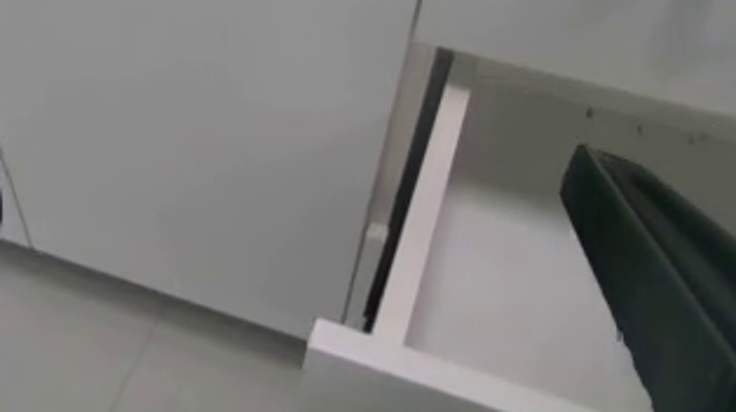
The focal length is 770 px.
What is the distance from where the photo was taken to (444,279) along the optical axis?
0.615 metres

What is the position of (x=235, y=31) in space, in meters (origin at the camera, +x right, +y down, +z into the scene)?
(-0.099, -0.129, 0.558)

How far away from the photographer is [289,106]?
601mm

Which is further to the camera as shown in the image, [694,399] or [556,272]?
[556,272]

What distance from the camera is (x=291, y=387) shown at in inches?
35.35

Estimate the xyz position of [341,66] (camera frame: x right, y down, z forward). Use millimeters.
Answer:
(-23, -101, 562)

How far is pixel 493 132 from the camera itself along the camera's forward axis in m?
0.726

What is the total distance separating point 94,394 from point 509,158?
0.531m

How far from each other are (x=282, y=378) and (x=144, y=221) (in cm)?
27.0

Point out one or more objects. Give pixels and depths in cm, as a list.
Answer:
- drawer (467, 389): 37.7 cm

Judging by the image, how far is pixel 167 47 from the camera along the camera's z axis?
582mm

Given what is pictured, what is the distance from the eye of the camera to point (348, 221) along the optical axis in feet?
2.240

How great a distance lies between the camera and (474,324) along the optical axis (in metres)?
0.594

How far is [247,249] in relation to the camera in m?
0.749

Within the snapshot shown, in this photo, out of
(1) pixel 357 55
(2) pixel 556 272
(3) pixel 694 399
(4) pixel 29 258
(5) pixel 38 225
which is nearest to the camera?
(3) pixel 694 399

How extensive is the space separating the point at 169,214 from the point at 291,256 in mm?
127

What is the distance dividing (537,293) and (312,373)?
277mm
